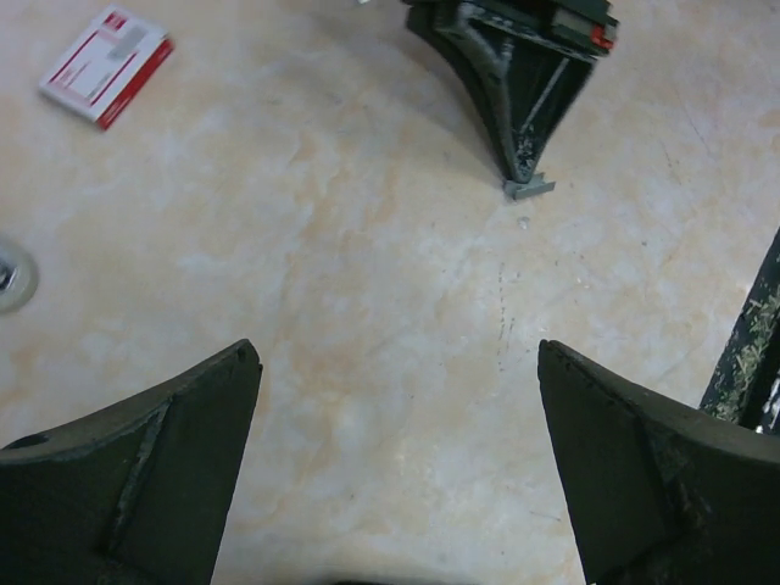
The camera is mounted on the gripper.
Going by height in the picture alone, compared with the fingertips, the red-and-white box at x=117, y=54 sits higher.
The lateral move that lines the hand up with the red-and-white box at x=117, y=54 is 16.3 cm left.
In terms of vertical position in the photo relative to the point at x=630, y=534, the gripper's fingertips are further up.
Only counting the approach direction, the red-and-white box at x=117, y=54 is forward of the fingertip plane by 19.6 cm.
